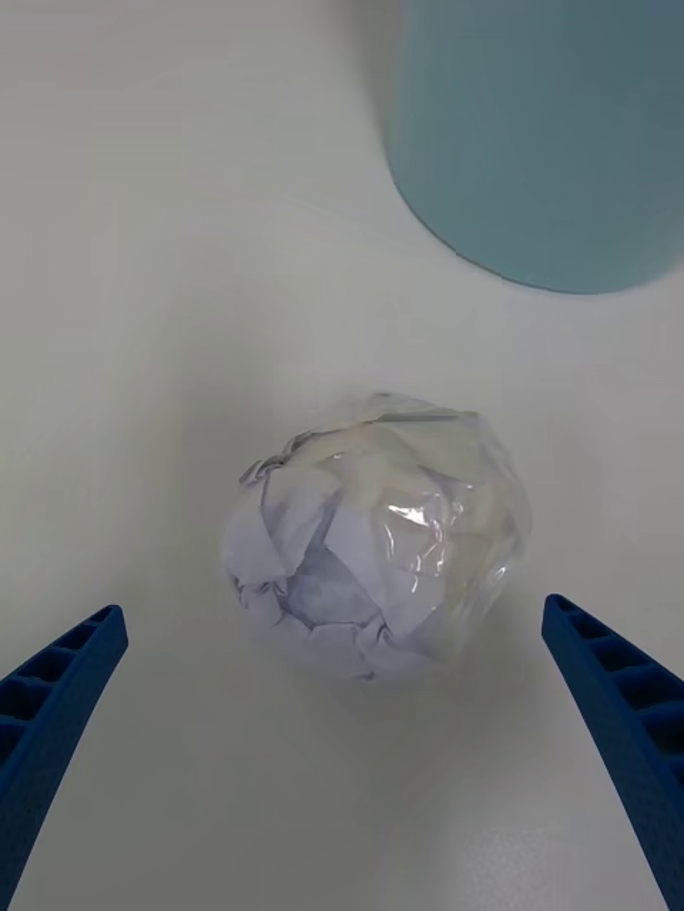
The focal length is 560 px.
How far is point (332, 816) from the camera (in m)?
0.147
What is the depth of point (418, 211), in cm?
23.7
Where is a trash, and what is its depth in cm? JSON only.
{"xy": [378, 533], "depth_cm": 11.9}
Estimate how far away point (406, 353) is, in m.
0.214
